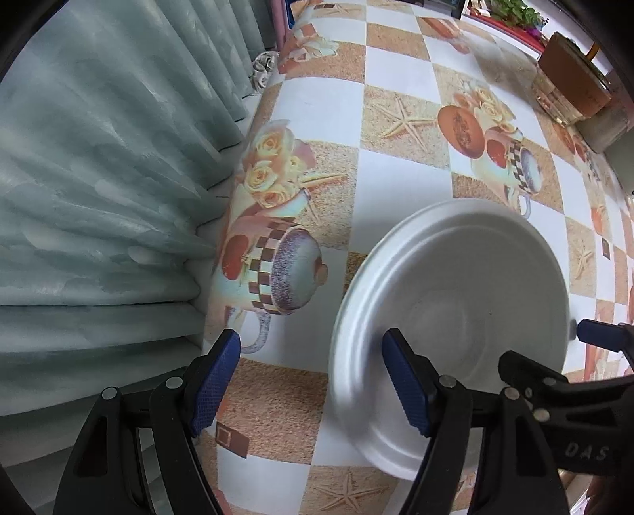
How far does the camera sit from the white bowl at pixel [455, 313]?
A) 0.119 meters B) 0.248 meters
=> A)
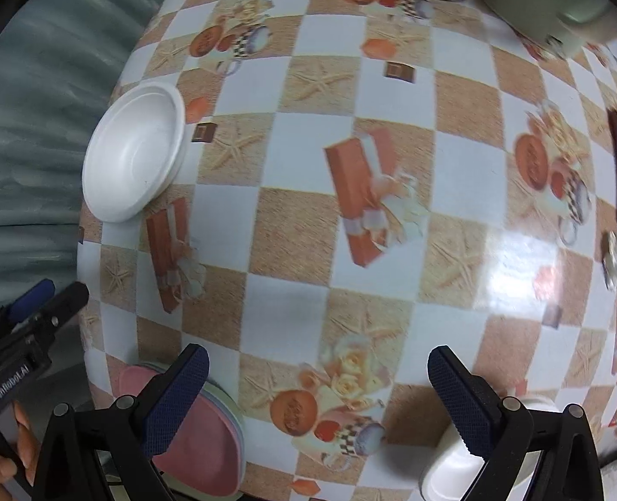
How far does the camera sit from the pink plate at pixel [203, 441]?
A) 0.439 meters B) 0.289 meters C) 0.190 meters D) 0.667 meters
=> C)
